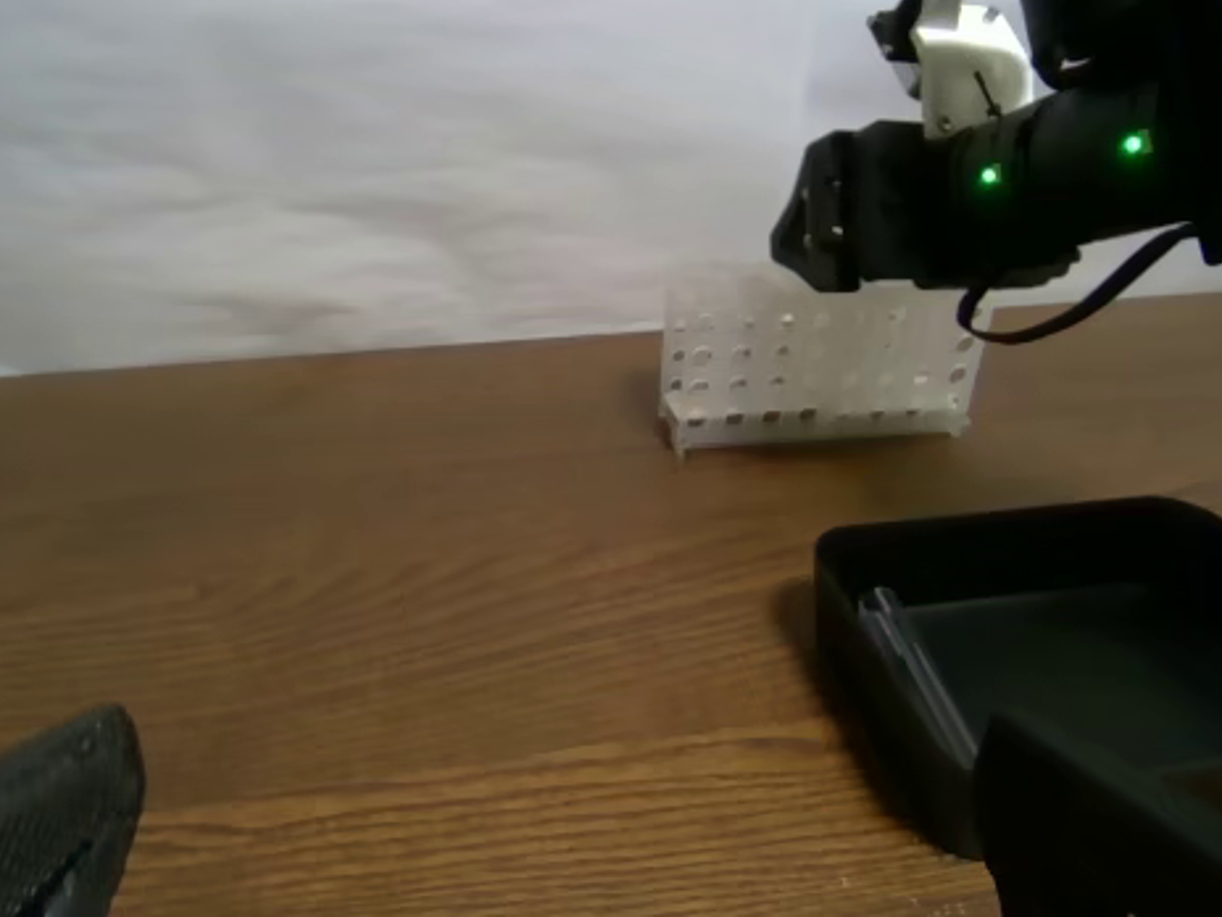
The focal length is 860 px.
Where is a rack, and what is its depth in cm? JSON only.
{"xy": [820, 386], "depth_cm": 49.0}
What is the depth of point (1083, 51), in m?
0.277
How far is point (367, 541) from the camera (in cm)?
42.6
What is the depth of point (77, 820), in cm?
8.5
